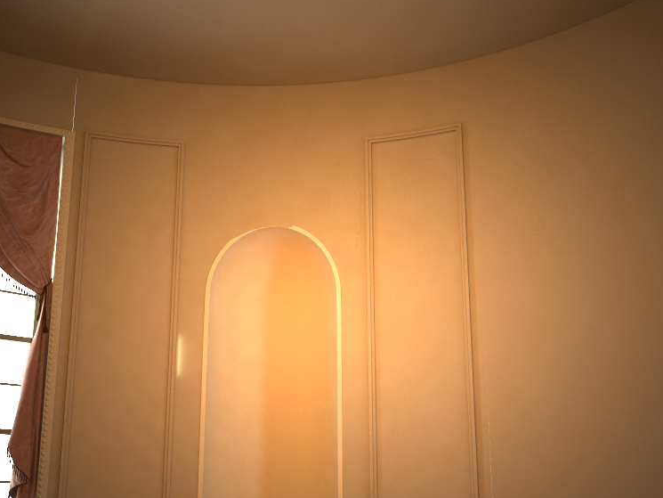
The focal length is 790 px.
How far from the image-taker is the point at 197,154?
19.2 ft

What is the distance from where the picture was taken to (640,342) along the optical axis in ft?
14.9

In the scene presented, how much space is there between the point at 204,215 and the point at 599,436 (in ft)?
10.0

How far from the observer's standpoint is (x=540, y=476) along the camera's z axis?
4.69 m

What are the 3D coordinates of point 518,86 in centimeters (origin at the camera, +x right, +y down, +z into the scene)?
(127, -110, 545)

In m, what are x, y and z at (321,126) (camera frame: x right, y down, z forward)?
(-0.07, -0.90, 5.91)

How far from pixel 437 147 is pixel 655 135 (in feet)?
4.83

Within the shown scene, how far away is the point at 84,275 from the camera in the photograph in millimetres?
5396

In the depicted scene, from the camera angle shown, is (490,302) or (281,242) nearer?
(490,302)

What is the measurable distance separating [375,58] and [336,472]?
2.91m

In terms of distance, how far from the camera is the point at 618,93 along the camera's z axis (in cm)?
499

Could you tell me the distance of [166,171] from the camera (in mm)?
5774

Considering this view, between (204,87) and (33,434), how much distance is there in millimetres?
2772

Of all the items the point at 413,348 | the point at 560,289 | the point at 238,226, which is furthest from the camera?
the point at 238,226

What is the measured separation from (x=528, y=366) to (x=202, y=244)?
7.89 ft

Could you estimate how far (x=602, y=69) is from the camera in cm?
510

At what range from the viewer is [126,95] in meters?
5.87

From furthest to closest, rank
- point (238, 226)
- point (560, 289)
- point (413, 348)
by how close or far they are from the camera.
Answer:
point (238, 226)
point (413, 348)
point (560, 289)

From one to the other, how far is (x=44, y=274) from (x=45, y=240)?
24cm

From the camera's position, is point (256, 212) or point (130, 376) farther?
point (256, 212)

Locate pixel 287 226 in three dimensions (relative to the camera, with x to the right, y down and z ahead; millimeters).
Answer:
(-314, -158, 5712)

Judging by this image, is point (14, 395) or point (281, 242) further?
point (281, 242)

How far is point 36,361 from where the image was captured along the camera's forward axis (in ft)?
16.6
